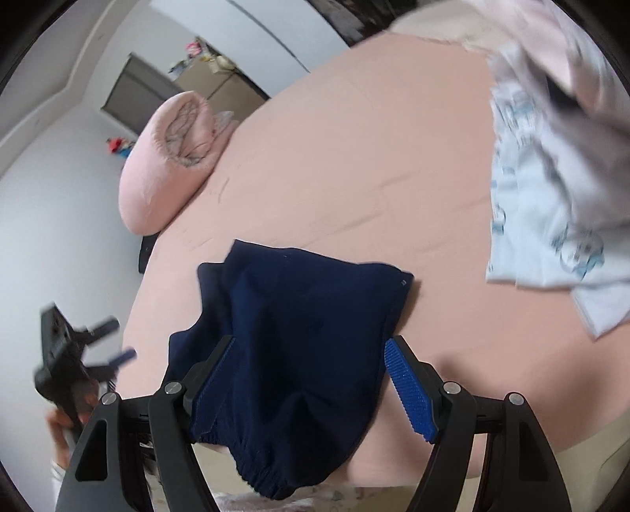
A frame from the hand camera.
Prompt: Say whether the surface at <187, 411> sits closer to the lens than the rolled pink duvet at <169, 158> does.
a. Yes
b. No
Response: a

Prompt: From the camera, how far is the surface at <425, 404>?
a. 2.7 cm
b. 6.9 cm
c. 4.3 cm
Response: b

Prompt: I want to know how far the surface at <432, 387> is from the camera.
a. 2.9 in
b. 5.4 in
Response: a

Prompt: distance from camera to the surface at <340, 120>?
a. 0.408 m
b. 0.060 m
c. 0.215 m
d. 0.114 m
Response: a

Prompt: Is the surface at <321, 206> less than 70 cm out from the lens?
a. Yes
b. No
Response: a

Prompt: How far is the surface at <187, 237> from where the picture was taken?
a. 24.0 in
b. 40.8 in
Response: a

